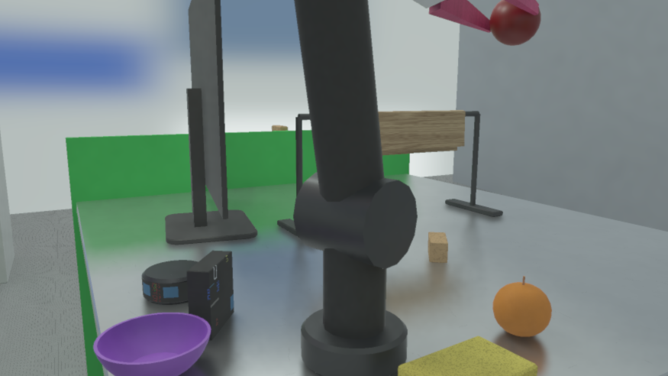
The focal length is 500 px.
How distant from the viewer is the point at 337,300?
0.482 metres

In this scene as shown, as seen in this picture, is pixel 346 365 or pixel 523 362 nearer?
pixel 523 362

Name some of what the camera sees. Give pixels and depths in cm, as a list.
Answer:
- box [437, 247]: 81.1 cm
- monitor [207, 137]: 90.2 cm
- bowl [153, 346]: 52.1 cm

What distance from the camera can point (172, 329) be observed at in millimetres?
532

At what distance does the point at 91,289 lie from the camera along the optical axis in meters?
0.703

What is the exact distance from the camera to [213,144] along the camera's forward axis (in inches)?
31.45

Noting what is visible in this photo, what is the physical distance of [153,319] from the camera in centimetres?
53.1

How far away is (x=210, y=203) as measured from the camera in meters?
1.261

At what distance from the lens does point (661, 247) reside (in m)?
0.905

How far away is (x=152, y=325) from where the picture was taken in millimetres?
530

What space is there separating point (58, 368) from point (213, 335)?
1.675m

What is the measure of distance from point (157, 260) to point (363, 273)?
47.4 centimetres

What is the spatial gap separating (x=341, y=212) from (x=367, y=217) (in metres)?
0.028

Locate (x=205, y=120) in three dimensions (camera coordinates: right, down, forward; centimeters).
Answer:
(-23.3, -12.3, 91.3)

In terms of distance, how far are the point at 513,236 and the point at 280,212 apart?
51.0cm

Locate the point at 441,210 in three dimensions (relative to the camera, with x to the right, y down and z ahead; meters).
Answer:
(0.256, 0.054, 1.192)

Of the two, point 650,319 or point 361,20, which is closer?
point 361,20

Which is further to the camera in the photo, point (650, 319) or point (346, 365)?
point (650, 319)
